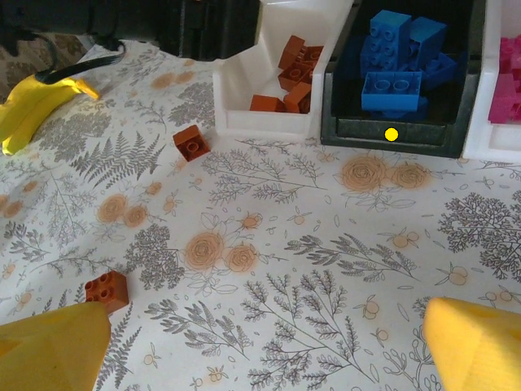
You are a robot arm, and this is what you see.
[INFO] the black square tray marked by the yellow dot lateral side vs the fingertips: Right.
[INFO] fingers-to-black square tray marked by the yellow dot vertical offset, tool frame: Up by 0.2 cm.
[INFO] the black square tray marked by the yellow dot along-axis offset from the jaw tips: 20.5 cm.
